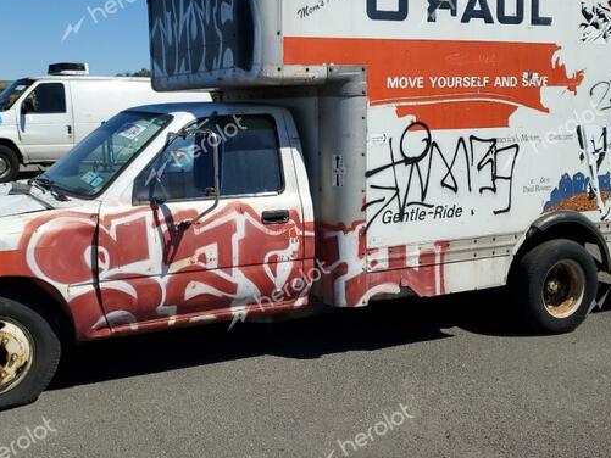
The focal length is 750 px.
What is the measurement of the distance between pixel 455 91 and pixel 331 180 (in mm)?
1124

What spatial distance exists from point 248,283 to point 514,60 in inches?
99.5

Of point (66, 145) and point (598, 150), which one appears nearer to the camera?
point (598, 150)

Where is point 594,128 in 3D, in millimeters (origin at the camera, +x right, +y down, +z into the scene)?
(2241, -784, 5901)

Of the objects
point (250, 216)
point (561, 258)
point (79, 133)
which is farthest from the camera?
point (79, 133)

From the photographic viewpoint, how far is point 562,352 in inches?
221

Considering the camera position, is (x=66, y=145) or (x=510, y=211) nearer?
(x=510, y=211)

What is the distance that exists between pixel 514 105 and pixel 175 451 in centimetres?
341

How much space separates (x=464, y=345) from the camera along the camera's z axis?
578 cm

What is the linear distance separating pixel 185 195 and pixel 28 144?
1169cm

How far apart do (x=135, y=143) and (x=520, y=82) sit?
281cm

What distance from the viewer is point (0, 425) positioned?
433cm

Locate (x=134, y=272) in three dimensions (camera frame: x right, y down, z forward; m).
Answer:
(-1.06, 0.27, 4.65)

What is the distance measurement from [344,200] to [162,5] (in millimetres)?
2403

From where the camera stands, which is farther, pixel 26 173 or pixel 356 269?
pixel 26 173

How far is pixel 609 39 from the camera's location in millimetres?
5835

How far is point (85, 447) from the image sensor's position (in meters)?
4.07

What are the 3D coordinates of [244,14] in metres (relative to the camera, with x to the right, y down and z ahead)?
(-0.39, -1.38, 4.79)

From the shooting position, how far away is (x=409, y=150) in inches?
206

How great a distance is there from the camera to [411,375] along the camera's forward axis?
16.9ft

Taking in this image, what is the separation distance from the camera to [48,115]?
15.2 metres

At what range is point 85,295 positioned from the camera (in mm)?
4549

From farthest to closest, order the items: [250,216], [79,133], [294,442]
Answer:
[79,133] > [250,216] > [294,442]
